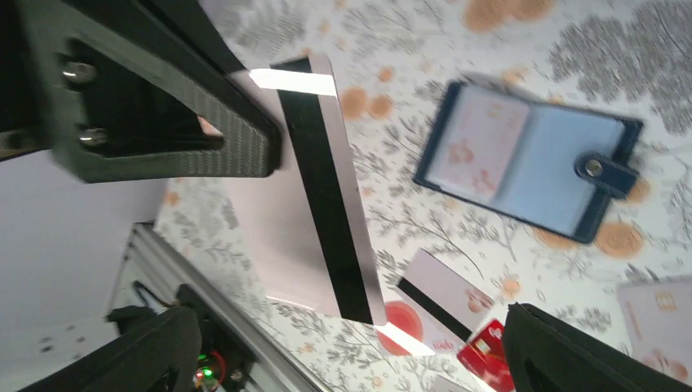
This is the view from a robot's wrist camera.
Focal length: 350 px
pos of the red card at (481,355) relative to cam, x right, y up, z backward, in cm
(12.1, -14.1, -31.4)

